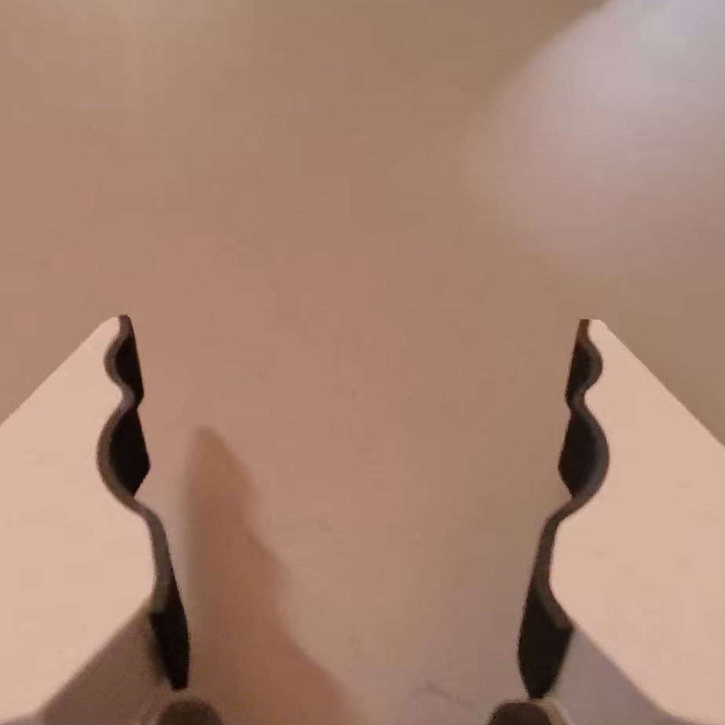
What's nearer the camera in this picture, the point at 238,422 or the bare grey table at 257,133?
The nearer one is the point at 238,422.
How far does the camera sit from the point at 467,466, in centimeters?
The point at 467,466 sits about 18.6 centimeters away.
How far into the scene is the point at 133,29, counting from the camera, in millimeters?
Roughly 294 millimeters from the viewpoint.
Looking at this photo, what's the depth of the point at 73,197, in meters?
Roughly 0.232 meters from the viewpoint.
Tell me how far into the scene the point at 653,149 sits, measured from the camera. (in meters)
Looks like 0.279 meters.
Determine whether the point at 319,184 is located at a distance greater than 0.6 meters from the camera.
No
